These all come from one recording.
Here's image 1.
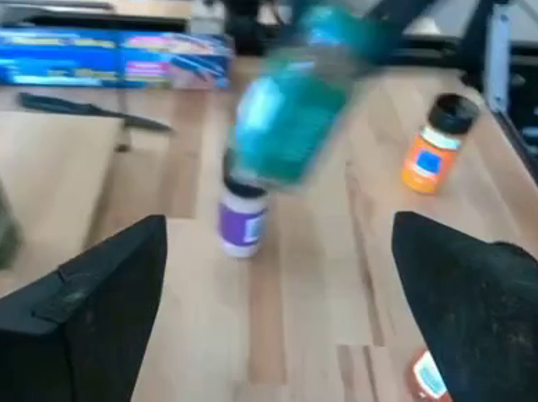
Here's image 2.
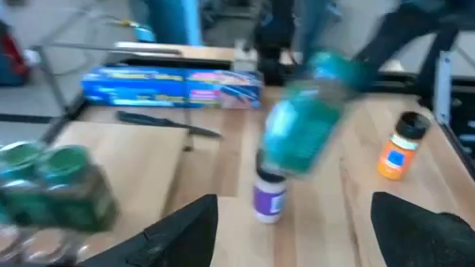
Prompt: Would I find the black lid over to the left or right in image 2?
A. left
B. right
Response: B

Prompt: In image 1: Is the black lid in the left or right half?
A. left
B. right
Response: B

